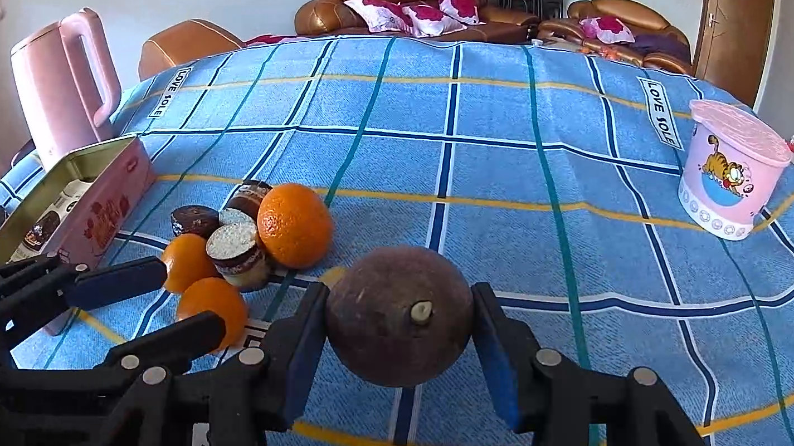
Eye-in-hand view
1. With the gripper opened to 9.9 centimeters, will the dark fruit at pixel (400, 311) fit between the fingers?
yes
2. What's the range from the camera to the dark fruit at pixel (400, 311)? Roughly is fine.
The dark fruit at pixel (400, 311) sits about 9 centimeters away.
